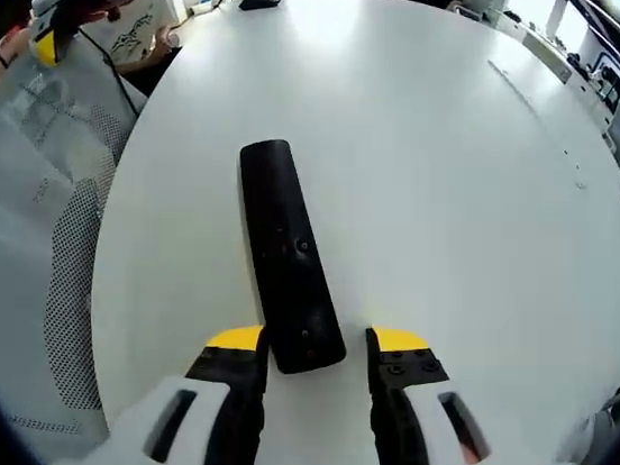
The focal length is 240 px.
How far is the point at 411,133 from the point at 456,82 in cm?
15.5

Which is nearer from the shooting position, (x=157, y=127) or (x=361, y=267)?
(x=361, y=267)

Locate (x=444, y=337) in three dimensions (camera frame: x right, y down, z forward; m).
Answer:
(0.082, 0.067, 0.120)

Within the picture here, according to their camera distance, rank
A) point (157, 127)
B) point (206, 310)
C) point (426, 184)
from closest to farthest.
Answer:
point (206, 310)
point (426, 184)
point (157, 127)

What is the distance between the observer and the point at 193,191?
165 millimetres

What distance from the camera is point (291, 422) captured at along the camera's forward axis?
0.105 metres

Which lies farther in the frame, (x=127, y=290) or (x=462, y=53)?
(x=462, y=53)

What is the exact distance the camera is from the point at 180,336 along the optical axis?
126 mm

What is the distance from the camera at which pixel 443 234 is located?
0.477 feet

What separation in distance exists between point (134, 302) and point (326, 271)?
5.57 inches

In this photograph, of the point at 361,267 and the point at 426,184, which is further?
the point at 426,184

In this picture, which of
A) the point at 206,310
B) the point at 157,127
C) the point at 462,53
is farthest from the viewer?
the point at 462,53

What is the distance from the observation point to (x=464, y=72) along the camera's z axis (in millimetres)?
234

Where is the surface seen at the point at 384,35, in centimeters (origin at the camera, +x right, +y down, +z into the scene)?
(11.9, -32.0, 27.2)

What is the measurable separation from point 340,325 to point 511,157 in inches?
9.32

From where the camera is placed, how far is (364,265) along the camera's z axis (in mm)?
140

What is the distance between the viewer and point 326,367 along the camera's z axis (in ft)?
0.389

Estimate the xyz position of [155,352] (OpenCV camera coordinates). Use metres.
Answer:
(-0.105, 0.082, 0.120)

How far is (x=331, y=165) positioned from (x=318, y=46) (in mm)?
218

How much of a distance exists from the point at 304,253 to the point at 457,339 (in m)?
0.113

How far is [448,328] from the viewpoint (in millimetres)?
122

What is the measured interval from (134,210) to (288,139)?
14.5 centimetres

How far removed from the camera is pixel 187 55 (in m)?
0.270
